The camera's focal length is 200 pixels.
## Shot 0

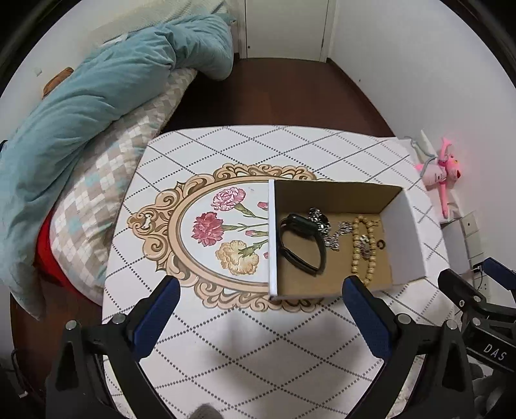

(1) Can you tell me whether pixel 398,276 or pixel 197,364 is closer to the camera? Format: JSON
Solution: {"answer": "pixel 197,364"}
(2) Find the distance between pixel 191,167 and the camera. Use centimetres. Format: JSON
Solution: {"answer_cm": 30.2}
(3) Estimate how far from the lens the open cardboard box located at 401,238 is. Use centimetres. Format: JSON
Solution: {"answer_cm": 20.7}
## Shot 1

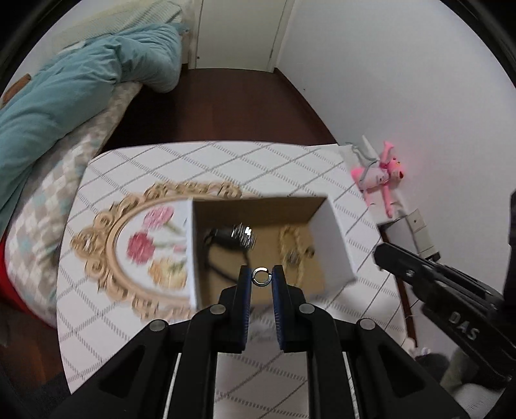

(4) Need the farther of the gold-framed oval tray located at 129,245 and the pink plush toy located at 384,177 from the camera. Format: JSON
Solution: {"answer": "pink plush toy"}
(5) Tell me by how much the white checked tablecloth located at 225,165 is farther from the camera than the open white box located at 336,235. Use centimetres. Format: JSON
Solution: {"answer_cm": 9.7}
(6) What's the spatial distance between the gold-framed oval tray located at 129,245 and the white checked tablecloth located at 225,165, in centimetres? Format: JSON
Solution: {"answer_cm": 20.7}
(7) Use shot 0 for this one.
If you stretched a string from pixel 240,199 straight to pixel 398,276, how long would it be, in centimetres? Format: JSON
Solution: {"answer_cm": 24.3}
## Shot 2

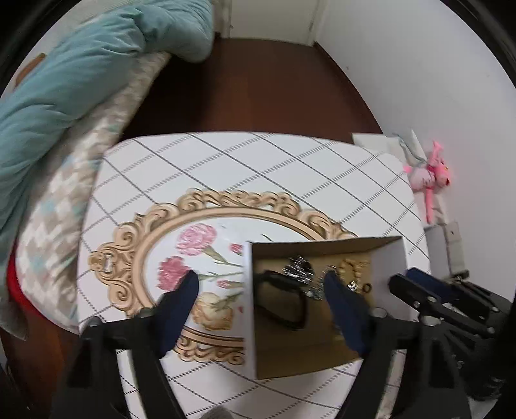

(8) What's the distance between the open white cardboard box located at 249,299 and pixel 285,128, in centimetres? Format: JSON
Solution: {"answer_cm": 91.9}
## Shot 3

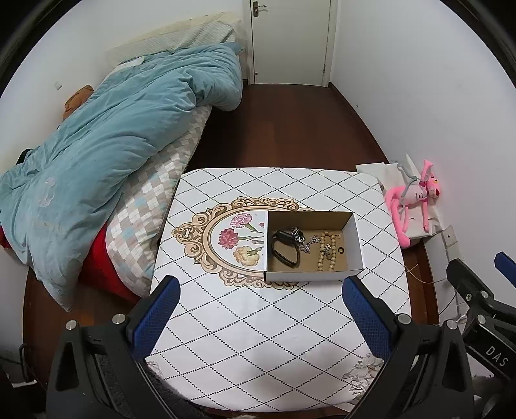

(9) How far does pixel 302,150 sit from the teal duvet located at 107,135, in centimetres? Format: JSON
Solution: {"answer_cm": 111.6}
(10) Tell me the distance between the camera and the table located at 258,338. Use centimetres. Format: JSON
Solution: {"answer_cm": 31.0}
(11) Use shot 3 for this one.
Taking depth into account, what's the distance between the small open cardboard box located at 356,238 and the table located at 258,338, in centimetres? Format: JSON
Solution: {"answer_cm": 25.8}
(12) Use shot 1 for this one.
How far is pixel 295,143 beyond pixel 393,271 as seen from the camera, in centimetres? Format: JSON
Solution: {"answer_cm": 101.8}
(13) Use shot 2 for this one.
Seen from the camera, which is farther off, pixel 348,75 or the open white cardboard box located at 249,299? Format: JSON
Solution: {"answer": "pixel 348,75"}
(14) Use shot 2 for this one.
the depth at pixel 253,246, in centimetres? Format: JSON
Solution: {"answer_cm": 16.9}
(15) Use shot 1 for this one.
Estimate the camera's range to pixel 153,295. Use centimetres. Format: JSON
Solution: {"answer_cm": 20.8}
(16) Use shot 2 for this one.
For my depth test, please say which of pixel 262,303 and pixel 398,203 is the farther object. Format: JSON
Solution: {"answer": "pixel 398,203"}
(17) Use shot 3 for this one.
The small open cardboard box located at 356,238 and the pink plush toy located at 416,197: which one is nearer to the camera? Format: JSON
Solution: {"answer": "small open cardboard box"}
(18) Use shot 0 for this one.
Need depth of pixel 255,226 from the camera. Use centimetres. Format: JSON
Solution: {"answer_cm": 25.7}
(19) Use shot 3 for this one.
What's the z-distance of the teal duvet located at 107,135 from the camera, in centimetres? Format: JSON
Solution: {"answer_cm": 35.7}
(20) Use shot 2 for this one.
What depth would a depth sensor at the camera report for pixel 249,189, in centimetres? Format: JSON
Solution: {"answer_cm": 25.3}
